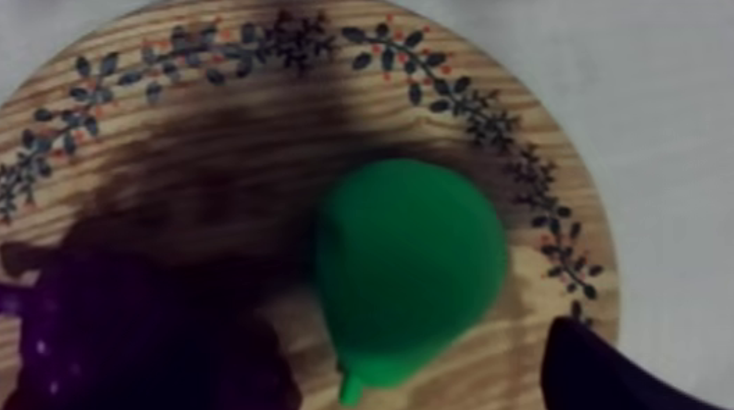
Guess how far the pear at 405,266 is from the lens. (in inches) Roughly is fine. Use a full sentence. The range from the camera to the pear at 405,266 is 6 in.
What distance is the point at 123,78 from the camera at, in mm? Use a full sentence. Seen from the camera, the point at 123,78 lies at a depth of 170 mm.
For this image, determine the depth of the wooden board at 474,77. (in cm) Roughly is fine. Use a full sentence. The wooden board at 474,77 sits 19 cm from the camera.
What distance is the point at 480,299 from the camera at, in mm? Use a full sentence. In this image, the depth of the point at 480,299 is roughly 165 mm.
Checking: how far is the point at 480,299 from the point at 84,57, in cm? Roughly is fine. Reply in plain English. Straight-line distance, the point at 480,299 to the point at 84,57: 16 cm.
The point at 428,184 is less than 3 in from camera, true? No
